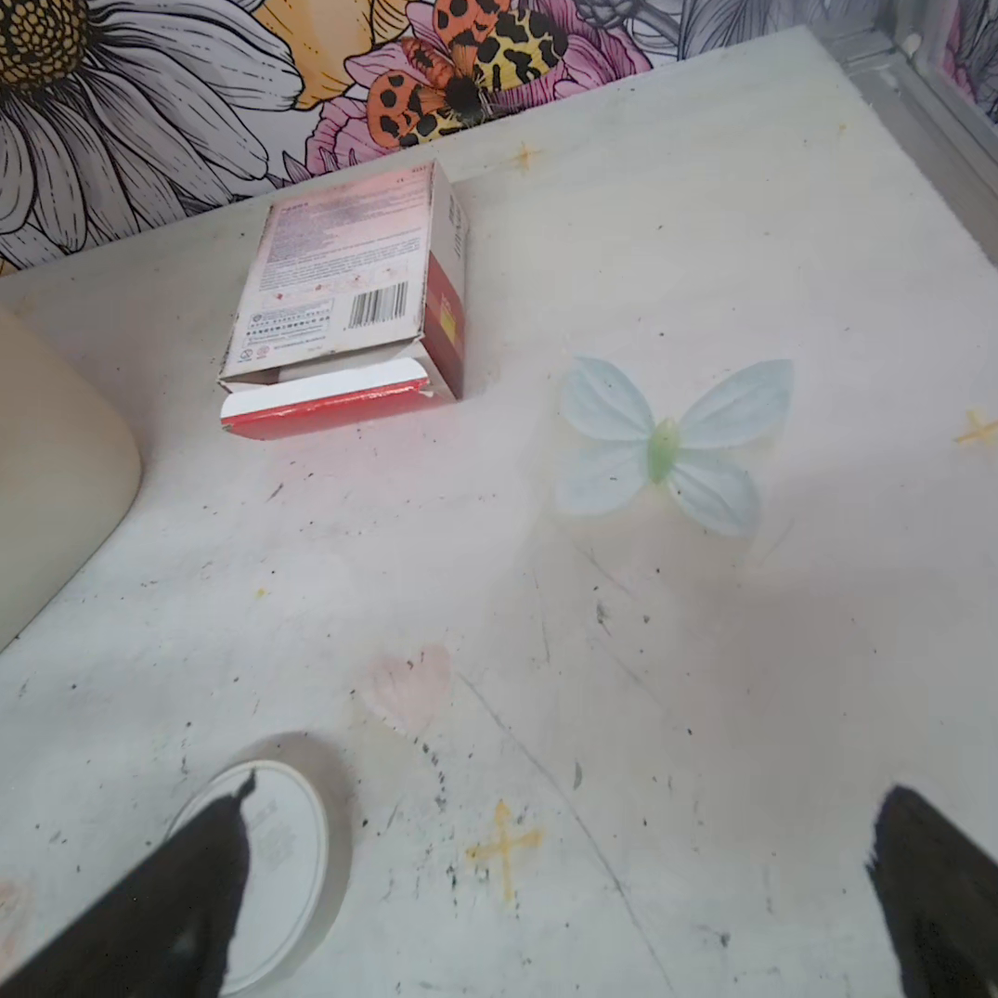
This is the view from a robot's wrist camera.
20cm forward along the gripper axis — would that still leave it short of the white lid at pixel x=284, y=859? Write 1 for yes and 0 for no.
Answer:
0
The white lid at pixel x=284, y=859 right of the gripper? Write 1 for yes and 0 for no.
Answer:
0
Could you estimate how far the red-and-white carton at pixel x=347, y=299 is from the fingertips of the gripper? I need it in cm. Tell me briefly.
Answer:
roughly 26.6cm
vertical distance from gripper axis to the white lid at pixel x=284, y=859 (tool frame)? I need it in cm. Tell me briefly.
Answer:
I'd say 11.3cm down.
